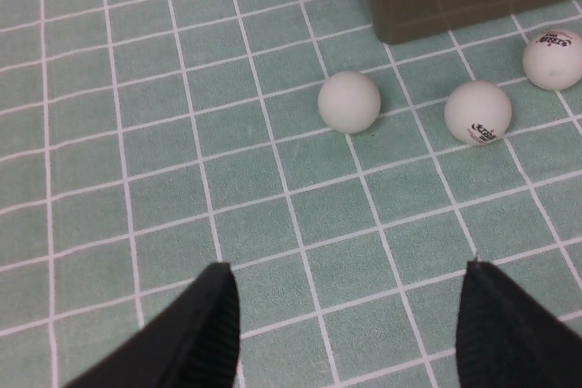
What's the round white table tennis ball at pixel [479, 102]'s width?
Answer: 0.039 m
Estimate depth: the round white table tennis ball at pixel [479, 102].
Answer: 0.362 m
